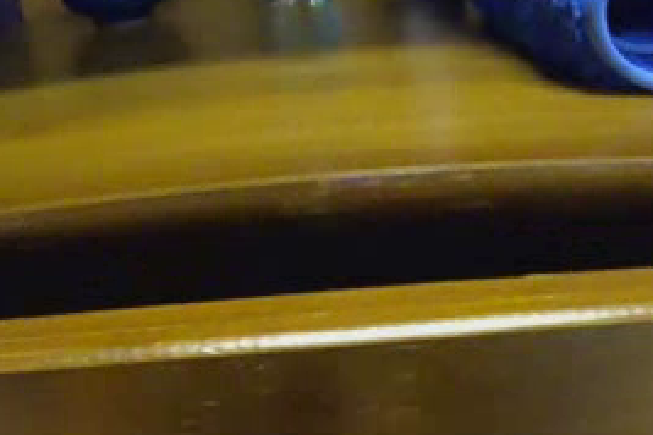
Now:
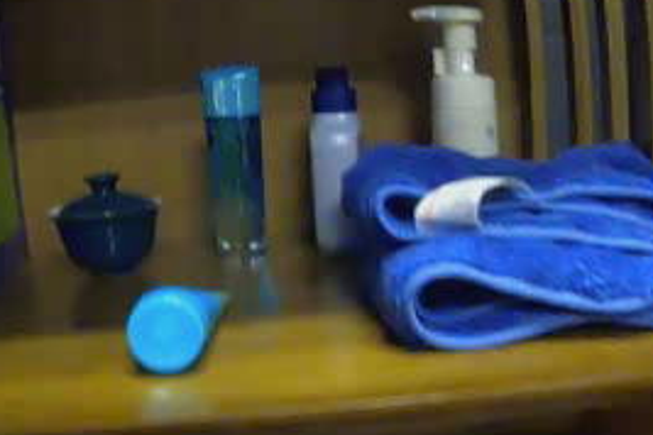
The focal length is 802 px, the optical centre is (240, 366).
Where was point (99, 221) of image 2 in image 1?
out of view
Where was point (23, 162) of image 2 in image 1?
out of view
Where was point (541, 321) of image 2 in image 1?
out of view
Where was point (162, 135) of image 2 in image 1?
out of view
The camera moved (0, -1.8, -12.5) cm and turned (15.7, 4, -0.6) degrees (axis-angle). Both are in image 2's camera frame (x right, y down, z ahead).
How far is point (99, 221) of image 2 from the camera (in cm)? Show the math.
Same point in image 1: out of view, so can't triangulate
Depth by eye ≈ 47.9 cm
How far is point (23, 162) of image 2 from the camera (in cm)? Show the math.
Same point in image 1: out of view, so can't triangulate
Depth by eye ≈ 58.2 cm
